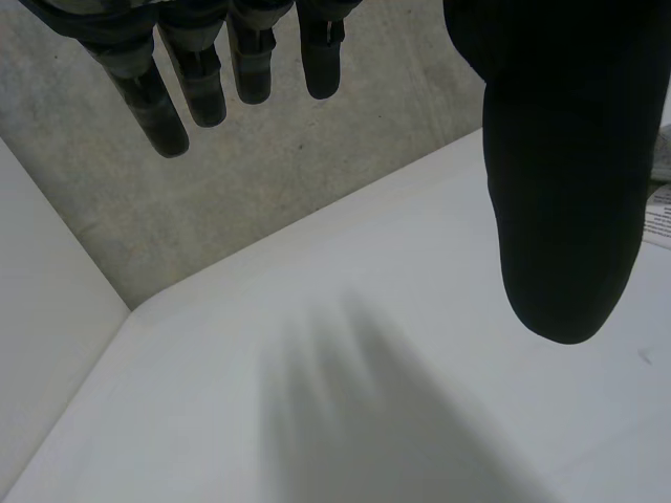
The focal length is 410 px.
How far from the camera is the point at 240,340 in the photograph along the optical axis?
37.5cm

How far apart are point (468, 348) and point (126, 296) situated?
57.0 cm

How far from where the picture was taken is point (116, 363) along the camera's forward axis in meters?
0.461

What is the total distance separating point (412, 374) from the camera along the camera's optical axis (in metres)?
0.249

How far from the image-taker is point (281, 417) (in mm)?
256

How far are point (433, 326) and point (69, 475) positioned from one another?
0.948ft

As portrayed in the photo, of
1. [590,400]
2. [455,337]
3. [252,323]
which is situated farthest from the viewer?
[252,323]

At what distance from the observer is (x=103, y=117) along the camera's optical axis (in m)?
0.570

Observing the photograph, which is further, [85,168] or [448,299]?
[85,168]

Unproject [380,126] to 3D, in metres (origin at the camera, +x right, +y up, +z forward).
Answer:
(0.068, 0.201, 0.640)

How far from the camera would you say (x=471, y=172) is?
20.16 inches

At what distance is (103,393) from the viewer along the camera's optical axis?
406 mm

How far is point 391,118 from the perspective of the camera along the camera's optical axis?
0.639 m

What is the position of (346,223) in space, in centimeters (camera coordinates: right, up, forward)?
(1.3, 4.1, 54.6)

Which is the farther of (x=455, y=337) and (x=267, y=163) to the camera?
(x=267, y=163)

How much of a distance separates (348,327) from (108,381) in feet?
0.909

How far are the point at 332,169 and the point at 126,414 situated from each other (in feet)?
1.443

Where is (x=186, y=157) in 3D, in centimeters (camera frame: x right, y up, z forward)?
(-22.2, 14.4, 60.5)

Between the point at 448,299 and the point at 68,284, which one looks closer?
the point at 448,299

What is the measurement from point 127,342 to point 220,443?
0.315 metres

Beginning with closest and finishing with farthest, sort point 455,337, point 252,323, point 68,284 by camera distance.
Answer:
1. point 455,337
2. point 252,323
3. point 68,284

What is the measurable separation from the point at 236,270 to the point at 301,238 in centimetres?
10.1

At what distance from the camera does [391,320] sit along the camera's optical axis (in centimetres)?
31.3
